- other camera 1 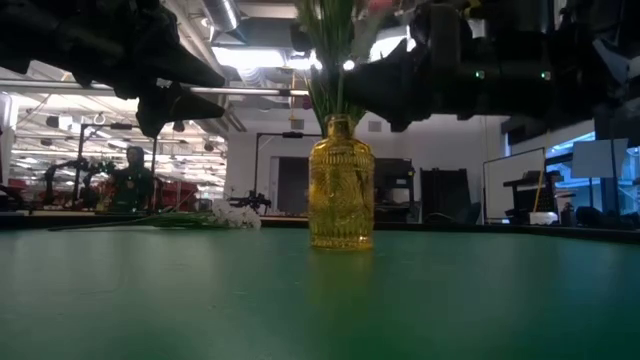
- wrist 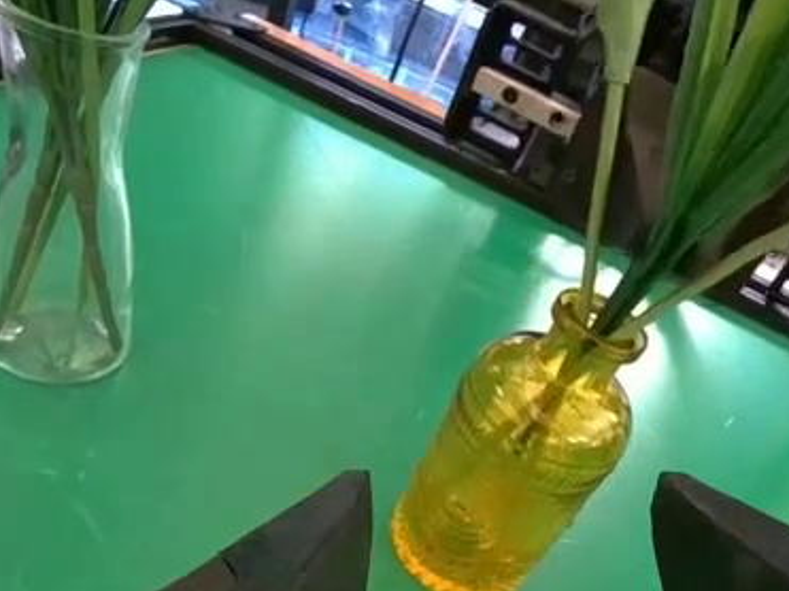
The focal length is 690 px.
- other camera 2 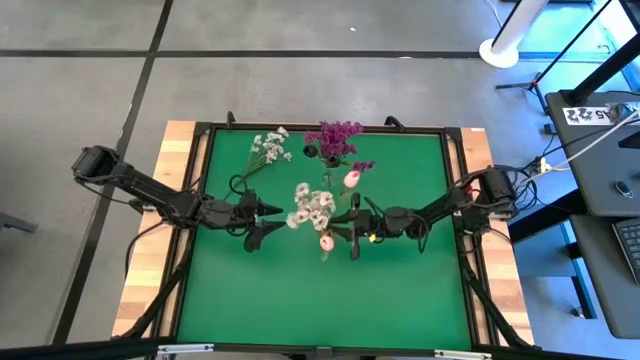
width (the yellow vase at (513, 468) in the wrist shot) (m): 0.056
